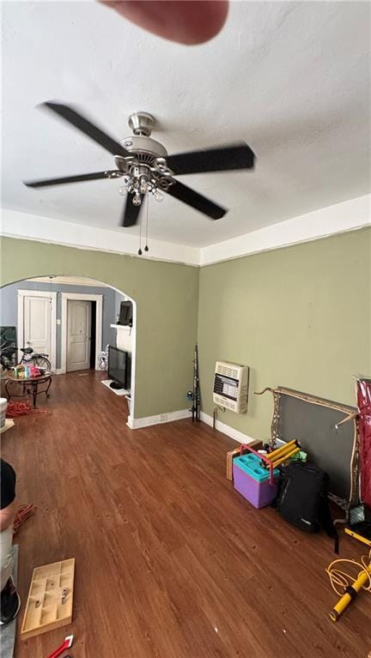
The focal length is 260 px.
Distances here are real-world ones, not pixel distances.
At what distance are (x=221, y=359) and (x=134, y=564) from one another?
248 centimetres

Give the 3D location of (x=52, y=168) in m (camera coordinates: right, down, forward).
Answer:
(-0.97, -1.18, 1.91)

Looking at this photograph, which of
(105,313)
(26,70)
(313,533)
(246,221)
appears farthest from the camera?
(105,313)

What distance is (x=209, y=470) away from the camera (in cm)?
286

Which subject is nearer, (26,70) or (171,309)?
(26,70)

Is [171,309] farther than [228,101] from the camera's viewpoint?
Yes

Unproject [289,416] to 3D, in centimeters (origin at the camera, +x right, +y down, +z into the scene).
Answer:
(111, 93, 278)

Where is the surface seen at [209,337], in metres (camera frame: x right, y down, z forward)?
(0.38, 0.13, 4.01)

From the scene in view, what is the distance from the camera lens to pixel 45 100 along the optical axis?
131cm

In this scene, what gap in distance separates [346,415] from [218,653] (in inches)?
72.4

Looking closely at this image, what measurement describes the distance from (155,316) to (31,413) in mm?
2682

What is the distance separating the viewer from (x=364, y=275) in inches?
86.6

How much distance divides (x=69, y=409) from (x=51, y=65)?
4.53 meters

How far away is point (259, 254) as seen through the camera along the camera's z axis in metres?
3.16

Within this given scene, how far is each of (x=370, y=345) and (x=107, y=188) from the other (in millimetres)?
2542

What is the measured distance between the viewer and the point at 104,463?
2932 mm

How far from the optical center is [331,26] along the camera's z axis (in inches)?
37.0

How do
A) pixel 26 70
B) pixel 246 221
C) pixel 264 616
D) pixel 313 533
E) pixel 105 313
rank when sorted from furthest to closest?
1. pixel 105 313
2. pixel 246 221
3. pixel 313 533
4. pixel 264 616
5. pixel 26 70

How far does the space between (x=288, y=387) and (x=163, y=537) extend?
1790mm

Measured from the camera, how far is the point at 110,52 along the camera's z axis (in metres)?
1.05

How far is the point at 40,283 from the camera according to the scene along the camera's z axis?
21.8ft

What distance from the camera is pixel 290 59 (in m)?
1.06

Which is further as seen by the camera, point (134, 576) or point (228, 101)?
point (134, 576)
